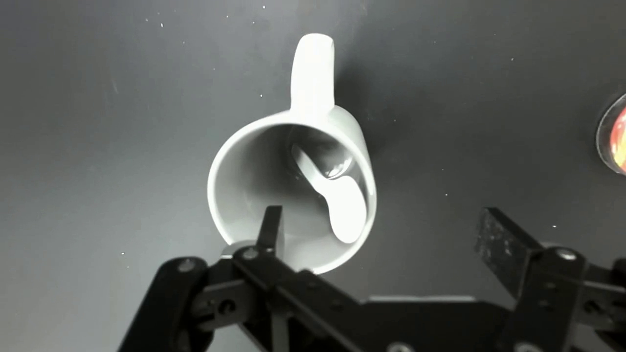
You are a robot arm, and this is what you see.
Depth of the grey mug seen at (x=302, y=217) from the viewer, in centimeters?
24.3 cm

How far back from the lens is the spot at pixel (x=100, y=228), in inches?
14.1 in

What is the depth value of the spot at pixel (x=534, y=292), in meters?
0.090 m

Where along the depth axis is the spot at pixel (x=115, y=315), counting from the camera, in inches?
15.5 in

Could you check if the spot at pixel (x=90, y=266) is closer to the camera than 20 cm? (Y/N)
N

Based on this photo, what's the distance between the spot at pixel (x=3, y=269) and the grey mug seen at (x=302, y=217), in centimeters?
37.6 cm

